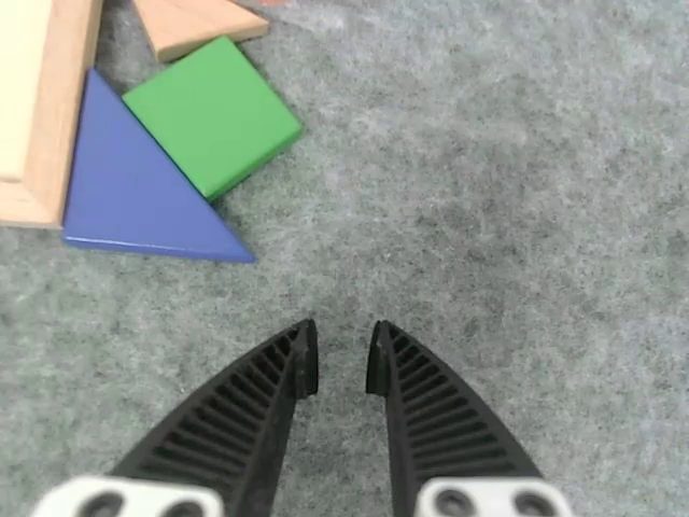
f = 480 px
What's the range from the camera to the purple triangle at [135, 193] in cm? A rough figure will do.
13

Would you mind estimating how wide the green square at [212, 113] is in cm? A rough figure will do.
4

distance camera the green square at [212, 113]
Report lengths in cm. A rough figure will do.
14

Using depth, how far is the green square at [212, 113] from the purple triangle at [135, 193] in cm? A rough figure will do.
3

